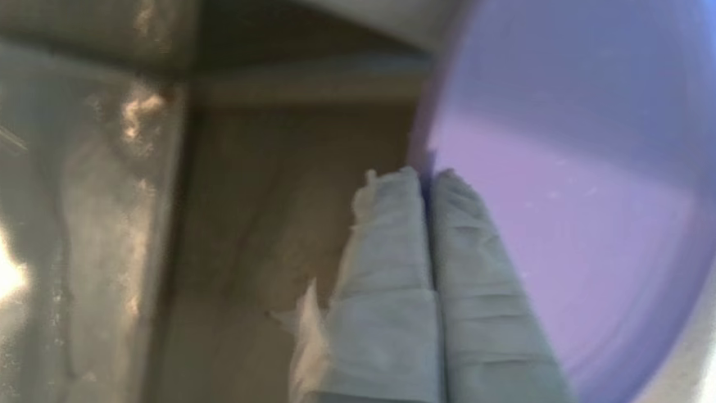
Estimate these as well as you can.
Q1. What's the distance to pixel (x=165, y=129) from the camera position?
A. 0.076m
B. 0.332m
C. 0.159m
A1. B

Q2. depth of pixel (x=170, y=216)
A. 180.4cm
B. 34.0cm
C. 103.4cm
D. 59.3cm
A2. B

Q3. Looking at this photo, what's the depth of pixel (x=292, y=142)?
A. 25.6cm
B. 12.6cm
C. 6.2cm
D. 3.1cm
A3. A

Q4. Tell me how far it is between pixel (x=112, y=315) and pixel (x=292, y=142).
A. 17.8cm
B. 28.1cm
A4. A

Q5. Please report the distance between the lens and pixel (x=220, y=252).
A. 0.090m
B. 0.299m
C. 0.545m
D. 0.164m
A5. B

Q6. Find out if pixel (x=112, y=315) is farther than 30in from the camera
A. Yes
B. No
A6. B

